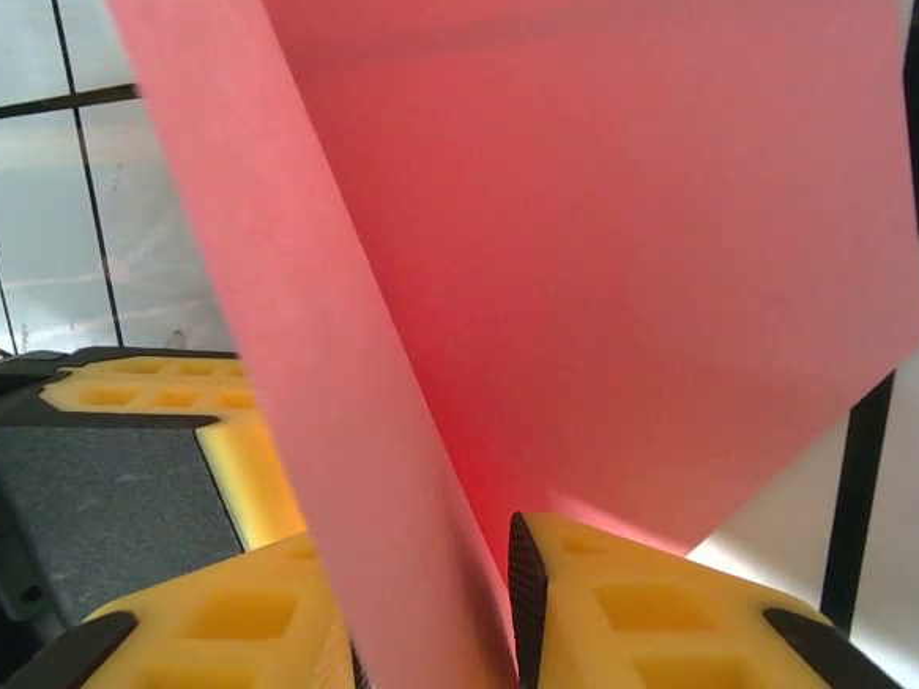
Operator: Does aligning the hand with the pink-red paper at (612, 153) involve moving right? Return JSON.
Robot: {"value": true}
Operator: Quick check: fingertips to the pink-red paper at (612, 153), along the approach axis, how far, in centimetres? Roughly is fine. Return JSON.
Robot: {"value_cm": 2}
